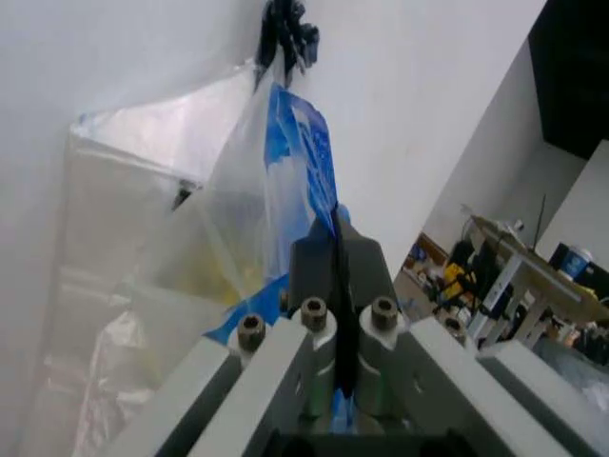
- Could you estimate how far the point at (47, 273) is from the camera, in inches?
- About 10.8 in.
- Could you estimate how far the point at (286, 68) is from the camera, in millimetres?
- About 306 mm.
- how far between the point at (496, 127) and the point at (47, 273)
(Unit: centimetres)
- About 537.0 cm.
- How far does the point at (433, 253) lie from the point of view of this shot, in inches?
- About 185.3 in.
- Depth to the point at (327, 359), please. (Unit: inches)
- About 3.4 in.
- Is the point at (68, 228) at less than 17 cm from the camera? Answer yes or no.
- No.
